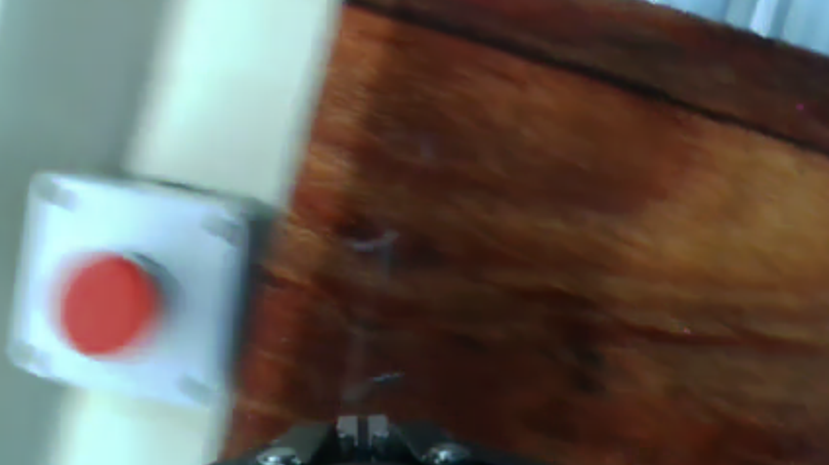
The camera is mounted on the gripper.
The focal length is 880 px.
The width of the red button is 32 mm.
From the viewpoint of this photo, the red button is 283 mm away.
